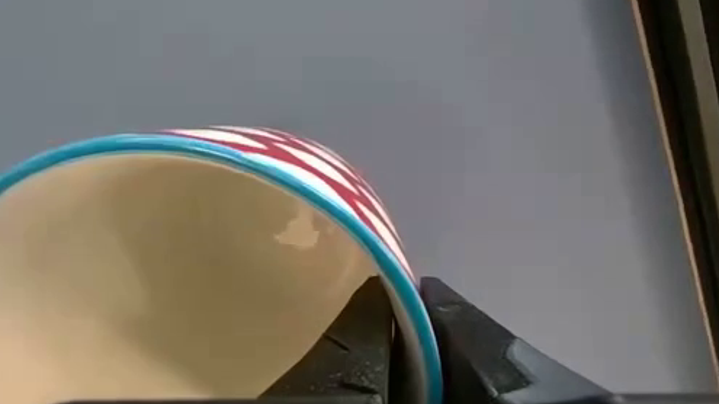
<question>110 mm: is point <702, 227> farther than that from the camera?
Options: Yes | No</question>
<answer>Yes</answer>
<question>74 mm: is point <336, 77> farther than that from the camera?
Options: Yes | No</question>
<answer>Yes</answer>
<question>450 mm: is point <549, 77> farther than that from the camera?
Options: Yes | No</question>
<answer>No</answer>
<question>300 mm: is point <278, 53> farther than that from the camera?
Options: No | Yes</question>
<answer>No</answer>
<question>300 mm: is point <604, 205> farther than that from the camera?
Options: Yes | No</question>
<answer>No</answer>
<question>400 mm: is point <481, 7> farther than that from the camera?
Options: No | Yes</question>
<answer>No</answer>
